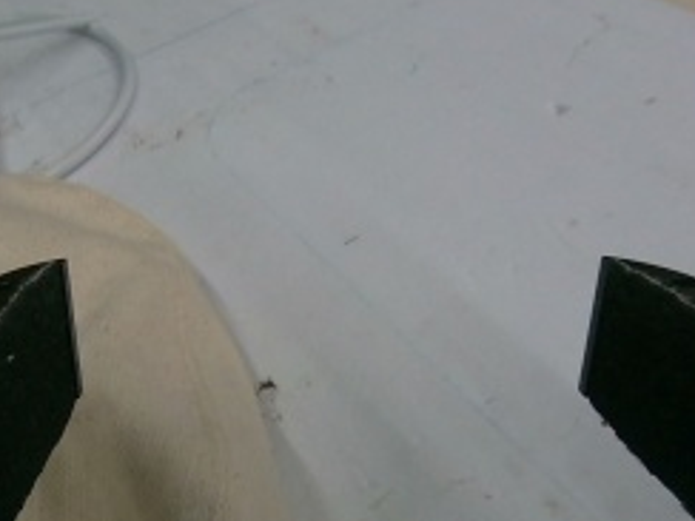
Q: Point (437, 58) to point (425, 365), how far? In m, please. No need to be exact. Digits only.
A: 0.15
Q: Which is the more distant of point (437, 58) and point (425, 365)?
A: point (437, 58)
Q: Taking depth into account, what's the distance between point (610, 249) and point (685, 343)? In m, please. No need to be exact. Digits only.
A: 0.12
